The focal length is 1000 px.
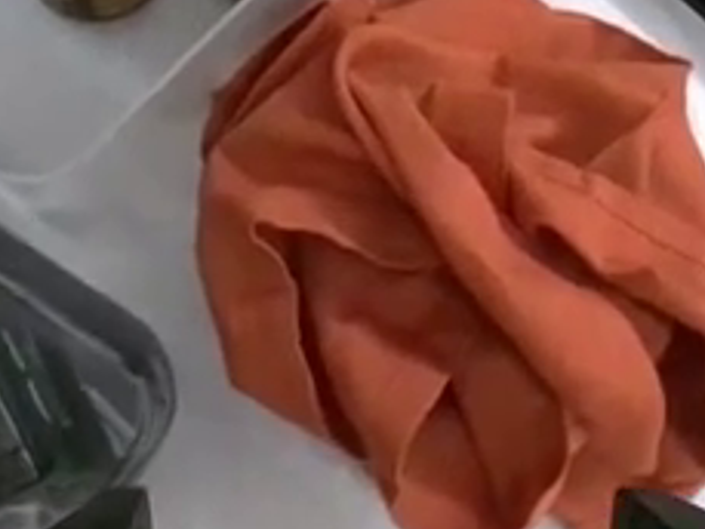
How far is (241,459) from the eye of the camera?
0.338 meters

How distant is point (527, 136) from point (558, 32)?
0.052 m

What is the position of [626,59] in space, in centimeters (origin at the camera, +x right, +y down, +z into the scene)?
(9.6, -7.1, 36.6)

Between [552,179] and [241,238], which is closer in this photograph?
[241,238]

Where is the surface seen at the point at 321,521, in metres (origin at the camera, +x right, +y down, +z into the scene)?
(-0.011, 0.089, 0.338)

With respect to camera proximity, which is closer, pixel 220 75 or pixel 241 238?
pixel 241 238

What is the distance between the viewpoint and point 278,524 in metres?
0.335

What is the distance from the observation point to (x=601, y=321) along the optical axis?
11.86 inches

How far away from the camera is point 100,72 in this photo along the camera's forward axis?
35.8 cm

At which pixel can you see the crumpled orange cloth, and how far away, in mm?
(481, 247), 287 mm

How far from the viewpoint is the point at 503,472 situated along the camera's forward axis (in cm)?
31.5

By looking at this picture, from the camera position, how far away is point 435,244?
1.011ft

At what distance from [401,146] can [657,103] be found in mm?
106

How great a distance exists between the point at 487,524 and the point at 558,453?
3.2 cm

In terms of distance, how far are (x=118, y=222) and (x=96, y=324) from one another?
0.037 m

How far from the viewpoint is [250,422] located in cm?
34.1

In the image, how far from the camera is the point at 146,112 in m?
0.357
